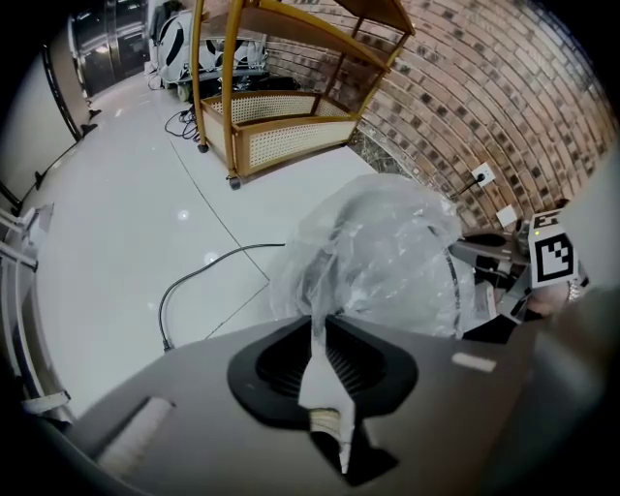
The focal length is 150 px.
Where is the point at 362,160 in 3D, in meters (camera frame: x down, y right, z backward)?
(-0.476, 0.272, -0.723)

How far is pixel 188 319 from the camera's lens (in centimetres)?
25.0

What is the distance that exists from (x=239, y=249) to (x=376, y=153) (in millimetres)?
789

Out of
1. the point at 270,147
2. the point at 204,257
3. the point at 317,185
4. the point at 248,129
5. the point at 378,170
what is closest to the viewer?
the point at 248,129

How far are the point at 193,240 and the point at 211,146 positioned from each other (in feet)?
1.129

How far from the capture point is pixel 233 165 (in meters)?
0.345

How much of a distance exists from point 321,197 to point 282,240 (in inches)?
8.77

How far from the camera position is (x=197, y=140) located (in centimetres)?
42.6

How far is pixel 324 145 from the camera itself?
56.1 cm

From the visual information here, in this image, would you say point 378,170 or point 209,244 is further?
point 378,170

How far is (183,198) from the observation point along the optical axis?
34.0 cm

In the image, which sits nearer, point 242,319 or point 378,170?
point 242,319

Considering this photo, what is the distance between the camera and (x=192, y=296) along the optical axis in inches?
10.65

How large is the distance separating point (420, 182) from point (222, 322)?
96.3cm

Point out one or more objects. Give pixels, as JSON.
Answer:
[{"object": "bag", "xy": [387, 247]}]

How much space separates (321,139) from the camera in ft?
1.676

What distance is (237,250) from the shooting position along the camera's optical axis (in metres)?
0.344

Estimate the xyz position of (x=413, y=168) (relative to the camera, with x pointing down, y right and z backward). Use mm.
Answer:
(-393, 499, -603)
